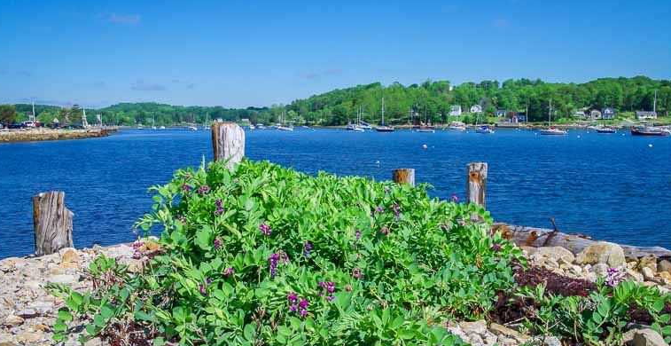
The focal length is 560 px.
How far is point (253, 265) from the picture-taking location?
508cm

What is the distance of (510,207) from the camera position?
25596mm

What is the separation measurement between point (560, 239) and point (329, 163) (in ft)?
143

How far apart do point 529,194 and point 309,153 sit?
42.6 meters

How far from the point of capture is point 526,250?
1032cm

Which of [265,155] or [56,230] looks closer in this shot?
[56,230]

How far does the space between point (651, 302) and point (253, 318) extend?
348cm

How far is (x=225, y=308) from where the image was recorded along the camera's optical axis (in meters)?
4.57

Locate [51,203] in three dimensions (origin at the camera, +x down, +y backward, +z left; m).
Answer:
(0.58, -10.72, 5.37)

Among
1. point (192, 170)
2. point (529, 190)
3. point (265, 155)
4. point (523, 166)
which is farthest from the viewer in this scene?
point (265, 155)

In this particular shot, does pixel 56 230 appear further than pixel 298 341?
Yes

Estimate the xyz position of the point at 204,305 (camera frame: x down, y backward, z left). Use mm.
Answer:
(1138, -4820, 1125)

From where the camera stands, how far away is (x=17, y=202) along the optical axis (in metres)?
28.4

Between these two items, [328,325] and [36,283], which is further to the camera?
[36,283]

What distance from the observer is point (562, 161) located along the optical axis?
5501 cm

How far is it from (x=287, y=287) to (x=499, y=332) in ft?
7.42

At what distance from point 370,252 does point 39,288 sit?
521 cm

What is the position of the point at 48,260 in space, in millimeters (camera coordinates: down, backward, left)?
(1506, -9738, 4948)

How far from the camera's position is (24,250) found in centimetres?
1721

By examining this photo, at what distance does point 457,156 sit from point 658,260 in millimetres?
55400

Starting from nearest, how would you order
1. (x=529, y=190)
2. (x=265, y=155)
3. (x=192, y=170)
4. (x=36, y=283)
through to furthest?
1. (x=192, y=170)
2. (x=36, y=283)
3. (x=529, y=190)
4. (x=265, y=155)

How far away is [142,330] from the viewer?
17.6ft

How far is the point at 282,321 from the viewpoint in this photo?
4518 millimetres
